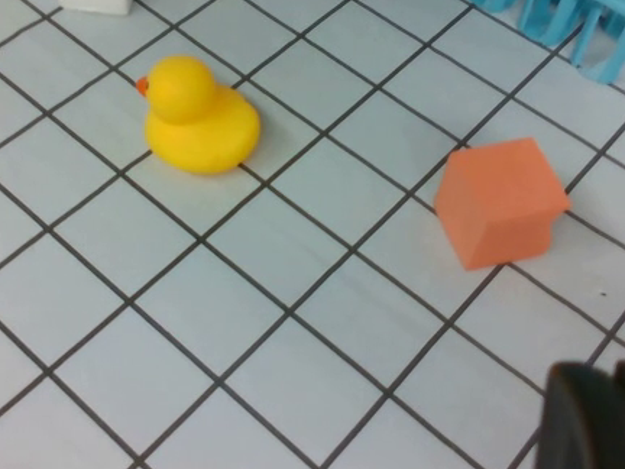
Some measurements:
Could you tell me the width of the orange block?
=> roughly 5.0 centimetres
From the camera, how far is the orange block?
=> roughly 33.3 centimetres
